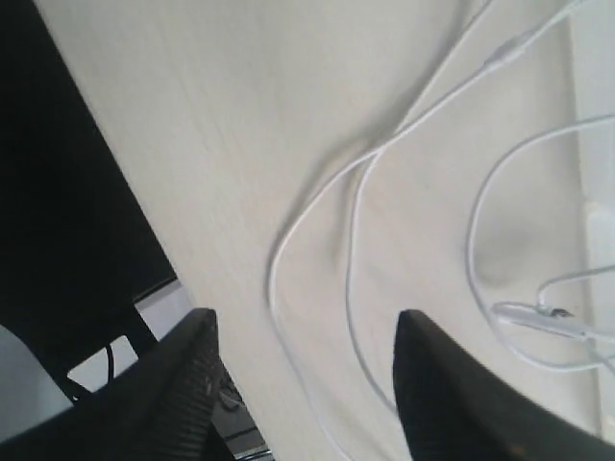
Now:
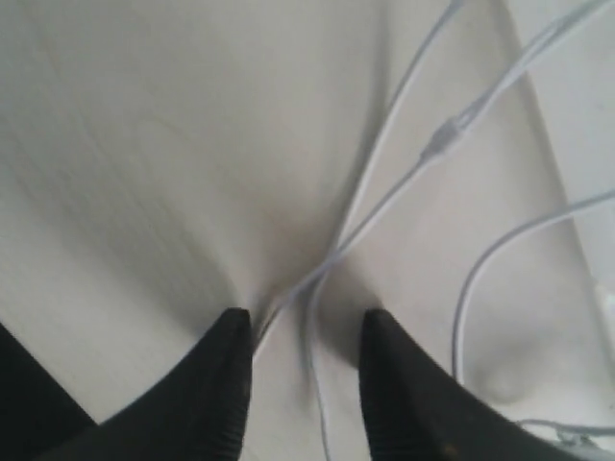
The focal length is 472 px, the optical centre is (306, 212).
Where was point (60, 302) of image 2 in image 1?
[171, 139]
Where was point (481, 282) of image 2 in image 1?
[497, 185]
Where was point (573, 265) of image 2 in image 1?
[565, 183]
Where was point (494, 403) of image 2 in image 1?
[484, 285]
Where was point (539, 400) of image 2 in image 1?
[519, 289]
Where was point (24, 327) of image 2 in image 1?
[135, 154]
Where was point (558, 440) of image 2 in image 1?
[527, 324]
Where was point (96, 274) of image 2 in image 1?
[206, 121]
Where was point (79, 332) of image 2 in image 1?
[178, 167]
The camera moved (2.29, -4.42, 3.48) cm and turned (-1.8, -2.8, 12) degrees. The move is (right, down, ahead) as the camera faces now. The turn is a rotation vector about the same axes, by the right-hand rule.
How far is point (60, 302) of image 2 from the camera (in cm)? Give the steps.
Match in image 1: (171, 139)
Lens distortion: small
Without the rotation = (171, 139) rotated by (1.8, 2.8, -12) degrees = (181, 152)
Disparity in y = 152 − 302 = -150 px
Pixels from centre = 152 − 212 = -60 px
Depth = (focal length × move down − pixels from centre × move ahead) ÷ disparity = (472 × (-4.42) − (-60) × 3.48) ÷ (-150) = (-2086.24 − (-208.8)) ÷ (-150) = -1877.44 ÷ (-150) = 12.5 cm
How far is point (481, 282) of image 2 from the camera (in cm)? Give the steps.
Match in image 1: (497, 185)
Lens distortion: small
Without the rotation = (497, 185) rotated by (1.8, 2.8, -12) degrees = (513, 127)
Disparity in y = 127 − 282 = -155 px
Pixels from centre = 127 − 212 = -85 px
Depth = (focal length × move down − pixels from centre × move ahead) ÷ disparity = (472 × (-4.42) − (-85) × 3.48) ÷ (-155) = (-2086.24 − (-295.8)) ÷ (-155) = -1790.44 ÷ (-155) = 11.6 cm
